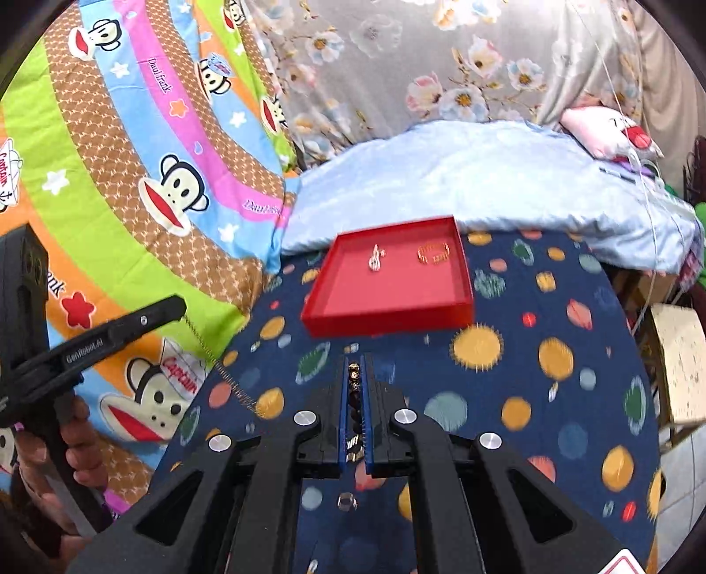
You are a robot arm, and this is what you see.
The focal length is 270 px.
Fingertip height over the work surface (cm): 18
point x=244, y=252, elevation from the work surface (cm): 7
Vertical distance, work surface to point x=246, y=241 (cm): 8
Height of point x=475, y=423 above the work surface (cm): 0
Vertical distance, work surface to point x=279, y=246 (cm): 4
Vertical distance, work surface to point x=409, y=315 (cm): 4
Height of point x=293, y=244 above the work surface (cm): 4
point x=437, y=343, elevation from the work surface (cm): 0
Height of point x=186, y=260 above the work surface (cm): 14
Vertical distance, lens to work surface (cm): 29
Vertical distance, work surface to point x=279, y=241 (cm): 5
